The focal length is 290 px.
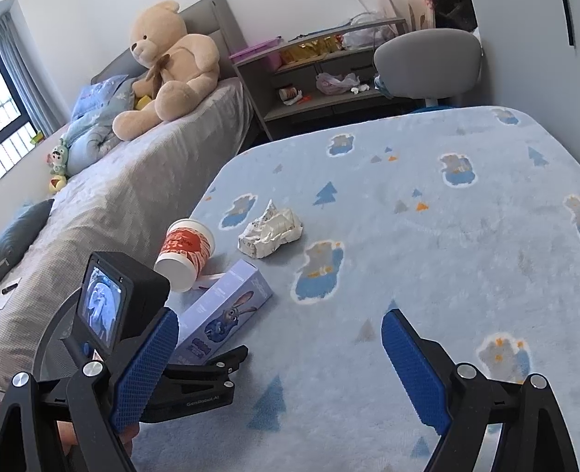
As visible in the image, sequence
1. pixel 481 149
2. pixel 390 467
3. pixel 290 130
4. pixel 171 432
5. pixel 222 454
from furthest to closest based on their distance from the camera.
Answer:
1. pixel 290 130
2. pixel 481 149
3. pixel 171 432
4. pixel 222 454
5. pixel 390 467

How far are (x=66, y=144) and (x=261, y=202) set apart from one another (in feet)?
6.223

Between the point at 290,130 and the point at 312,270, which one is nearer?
the point at 312,270

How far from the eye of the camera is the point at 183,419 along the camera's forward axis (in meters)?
0.224

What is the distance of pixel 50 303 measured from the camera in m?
0.521

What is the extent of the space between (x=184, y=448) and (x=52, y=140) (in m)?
2.500

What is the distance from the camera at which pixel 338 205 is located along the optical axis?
1.260ft

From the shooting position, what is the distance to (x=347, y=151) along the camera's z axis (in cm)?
48.5

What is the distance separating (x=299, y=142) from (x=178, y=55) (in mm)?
1311

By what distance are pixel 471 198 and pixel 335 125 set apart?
1.398 m

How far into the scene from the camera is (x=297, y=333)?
26.3 cm

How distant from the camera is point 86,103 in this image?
4.803 feet

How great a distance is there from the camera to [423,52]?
2.061 ft

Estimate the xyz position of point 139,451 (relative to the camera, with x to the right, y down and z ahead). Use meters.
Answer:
(-0.155, 0.226, 0.202)

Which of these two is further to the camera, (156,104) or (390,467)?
(156,104)

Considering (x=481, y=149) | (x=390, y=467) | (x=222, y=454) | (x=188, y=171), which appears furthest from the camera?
(x=188, y=171)

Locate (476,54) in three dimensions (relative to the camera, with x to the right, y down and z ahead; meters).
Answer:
(0.570, -0.546, 0.591)

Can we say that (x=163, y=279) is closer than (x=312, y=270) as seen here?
Yes

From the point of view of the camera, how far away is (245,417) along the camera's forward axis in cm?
21.3

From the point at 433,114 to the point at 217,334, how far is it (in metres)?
0.549

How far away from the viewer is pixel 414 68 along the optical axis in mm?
682

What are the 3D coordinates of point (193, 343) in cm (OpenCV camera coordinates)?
(-9.4, 10.5, 25.4)

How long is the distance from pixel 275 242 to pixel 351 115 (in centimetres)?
141.6
